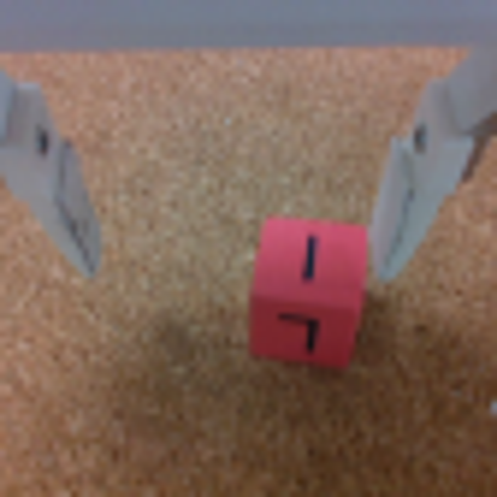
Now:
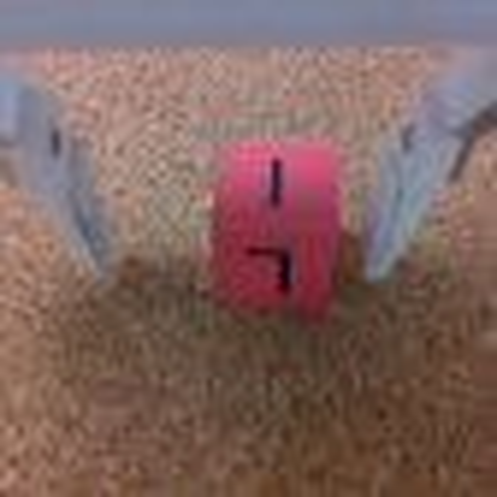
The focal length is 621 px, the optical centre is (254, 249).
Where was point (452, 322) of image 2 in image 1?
[459, 390]
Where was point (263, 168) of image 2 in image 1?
[299, 243]
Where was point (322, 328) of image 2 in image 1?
[341, 385]
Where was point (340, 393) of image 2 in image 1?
[352, 447]
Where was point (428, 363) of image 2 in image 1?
[434, 428]
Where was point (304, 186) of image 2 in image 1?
[334, 261]
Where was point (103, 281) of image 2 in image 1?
[151, 325]
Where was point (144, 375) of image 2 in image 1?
[182, 415]
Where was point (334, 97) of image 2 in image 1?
[370, 163]
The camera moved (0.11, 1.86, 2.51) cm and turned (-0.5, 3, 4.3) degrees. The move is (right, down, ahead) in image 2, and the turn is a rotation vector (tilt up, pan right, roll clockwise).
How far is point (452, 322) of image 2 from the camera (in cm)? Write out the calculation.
Same point in image 1: (459, 390)
Lens distortion: small
Without the rotation = (459, 390) rotated by (0.5, -3, -4.3) degrees = (433, 368)
Shift in y = 368 - 322 = 46 px
Pixels from centre = 368 - 249 = 119 px
Depth = (focal length * move down - pixels from centre * move ahead) / shift = (621 * 1.86 - 119 * 2.51) / 46 = (1155.06 - 298.69) / 46 = 856.37 / 46 = 18.6 cm
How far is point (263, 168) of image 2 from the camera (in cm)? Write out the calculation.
Same point in image 1: (299, 243)
Lens distortion: small
Without the rotation = (299, 243) rotated by (0.5, -3, -4.3) degrees = (266, 235)
Shift in y = 235 - 168 = 67 px
Pixels from centre = 235 - 249 = -14 px
Depth = (focal length * move down - pixels from centre * move ahead) / shift = (621 * 1.86 - (-14) * 2.51) / 67 = (1155.06 - (-35.14)) / 67 = 1190.2 / 67 = 17.8 cm
